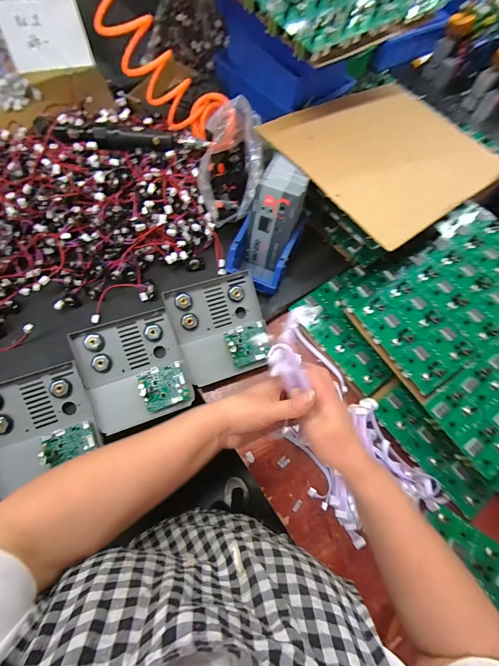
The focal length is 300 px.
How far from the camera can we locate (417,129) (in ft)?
2.037

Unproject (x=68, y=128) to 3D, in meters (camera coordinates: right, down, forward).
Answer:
(-0.329, -0.369, 0.560)

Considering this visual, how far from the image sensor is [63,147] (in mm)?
565

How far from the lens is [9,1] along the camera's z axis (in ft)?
1.813

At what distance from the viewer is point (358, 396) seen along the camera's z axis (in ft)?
1.702

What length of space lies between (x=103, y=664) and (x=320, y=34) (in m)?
0.750

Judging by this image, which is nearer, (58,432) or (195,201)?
(58,432)

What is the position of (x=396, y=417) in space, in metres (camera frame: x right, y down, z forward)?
(0.247, 0.143, 0.494)

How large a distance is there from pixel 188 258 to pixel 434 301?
0.459 metres

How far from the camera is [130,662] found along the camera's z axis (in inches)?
5.73

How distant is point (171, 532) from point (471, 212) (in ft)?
2.777

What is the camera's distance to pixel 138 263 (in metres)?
0.556

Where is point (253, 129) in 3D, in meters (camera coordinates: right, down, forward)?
(0.007, -0.356, 0.541)

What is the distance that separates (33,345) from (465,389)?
2.328ft

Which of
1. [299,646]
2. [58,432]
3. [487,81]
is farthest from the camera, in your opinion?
[487,81]

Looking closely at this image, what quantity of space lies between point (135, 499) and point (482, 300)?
24.89 inches

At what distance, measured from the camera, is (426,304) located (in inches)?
20.86

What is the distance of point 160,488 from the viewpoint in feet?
0.877

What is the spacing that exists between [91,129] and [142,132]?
9.1cm

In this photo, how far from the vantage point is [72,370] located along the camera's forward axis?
1.524 feet

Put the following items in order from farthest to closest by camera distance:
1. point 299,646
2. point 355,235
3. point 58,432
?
point 355,235, point 58,432, point 299,646

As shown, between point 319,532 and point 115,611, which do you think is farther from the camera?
point 319,532
